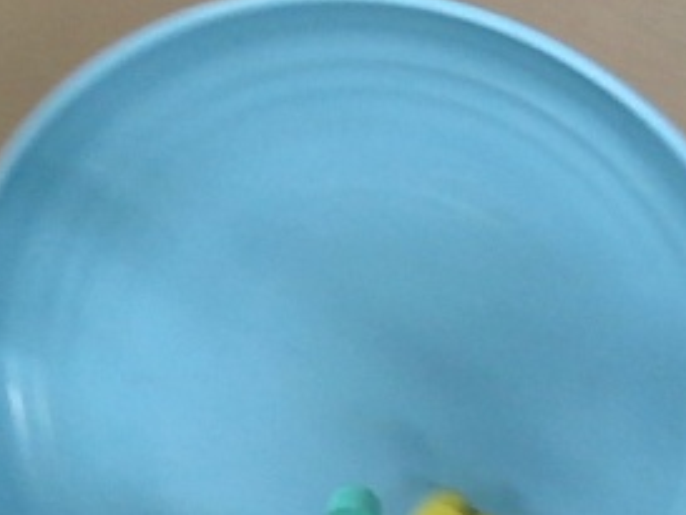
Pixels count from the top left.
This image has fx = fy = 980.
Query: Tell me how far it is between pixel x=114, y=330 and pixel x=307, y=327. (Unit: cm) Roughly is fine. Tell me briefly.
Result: Between pixel x=114, y=330 and pixel x=307, y=327, the distance is 5 centimeters.
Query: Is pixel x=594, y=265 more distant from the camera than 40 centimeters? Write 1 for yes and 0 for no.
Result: 0
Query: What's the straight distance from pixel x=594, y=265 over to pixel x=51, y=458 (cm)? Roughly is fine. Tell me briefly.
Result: Taking depth into account, pixel x=594, y=265 and pixel x=51, y=458 are 14 centimeters apart.
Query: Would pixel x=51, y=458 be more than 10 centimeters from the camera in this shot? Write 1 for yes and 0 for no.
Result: 1
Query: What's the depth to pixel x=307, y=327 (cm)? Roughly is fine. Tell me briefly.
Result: Relative to the camera, pixel x=307, y=327 sits at a depth of 23 centimeters.
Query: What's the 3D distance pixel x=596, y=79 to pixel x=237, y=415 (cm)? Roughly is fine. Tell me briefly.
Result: Straight-line distance, pixel x=596, y=79 to pixel x=237, y=415: 12 centimeters.
